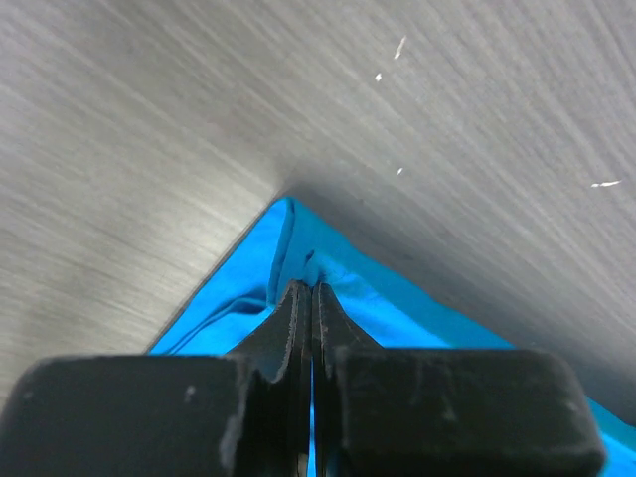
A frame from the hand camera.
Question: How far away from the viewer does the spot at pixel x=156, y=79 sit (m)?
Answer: 0.184 m, roughly.

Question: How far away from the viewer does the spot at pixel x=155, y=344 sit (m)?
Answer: 0.253 m, roughly.

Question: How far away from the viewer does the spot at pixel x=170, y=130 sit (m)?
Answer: 0.196 m, roughly.

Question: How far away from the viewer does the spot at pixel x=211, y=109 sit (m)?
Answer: 0.196 m, roughly.

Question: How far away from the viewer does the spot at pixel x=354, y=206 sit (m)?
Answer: 0.239 m, roughly.

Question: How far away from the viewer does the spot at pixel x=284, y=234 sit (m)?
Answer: 0.217 m, roughly.

